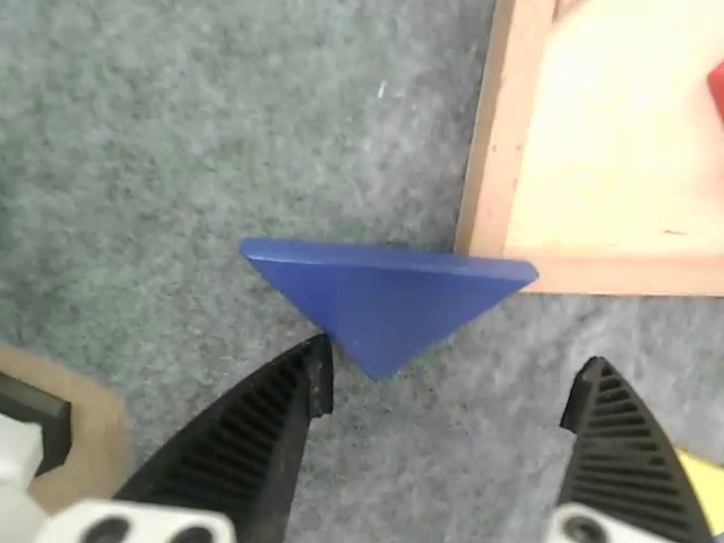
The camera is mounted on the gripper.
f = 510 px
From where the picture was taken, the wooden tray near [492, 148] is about 12.0 centimetres away.
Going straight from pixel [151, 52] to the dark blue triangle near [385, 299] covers 7.1 centimetres.
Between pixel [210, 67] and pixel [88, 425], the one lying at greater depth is pixel [88, 425].
